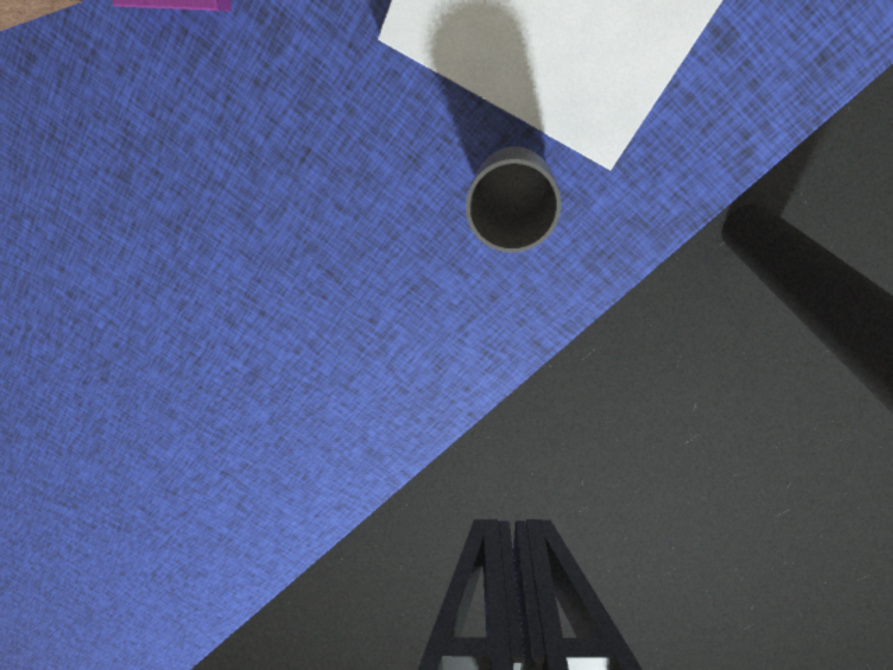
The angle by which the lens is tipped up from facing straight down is 31°.
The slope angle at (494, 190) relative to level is 0°.
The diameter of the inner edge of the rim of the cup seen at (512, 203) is 0.049 meters.
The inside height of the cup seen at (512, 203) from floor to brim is 0.053 meters.
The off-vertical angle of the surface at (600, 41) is 90°.
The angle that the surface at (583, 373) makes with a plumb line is 90°.
